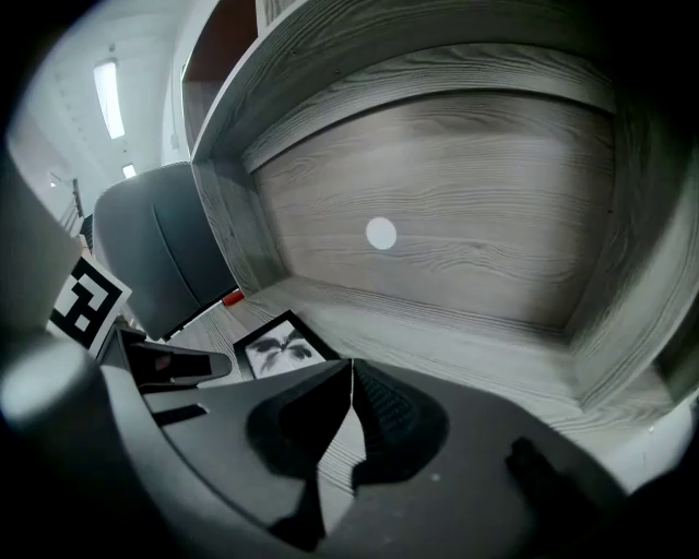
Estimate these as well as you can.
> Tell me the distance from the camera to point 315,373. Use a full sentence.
From the look of it, point 315,373 is 0.084 m from the camera.
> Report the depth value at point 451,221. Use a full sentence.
In this image, the depth of point 451,221 is roughly 0.176 m.
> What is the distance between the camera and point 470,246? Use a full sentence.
The distance between the lens and point 470,246 is 0.176 m.
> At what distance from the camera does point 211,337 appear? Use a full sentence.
The z-distance from the camera to point 211,337 is 0.257 m.
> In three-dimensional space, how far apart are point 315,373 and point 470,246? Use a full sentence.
distance from point 315,373 to point 470,246 is roughly 0.211 m
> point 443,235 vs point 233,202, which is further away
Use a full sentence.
Between point 443,235 and point 233,202, the one lying at greater depth is point 233,202.
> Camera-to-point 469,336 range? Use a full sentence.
The depth at point 469,336 is 0.183 m.
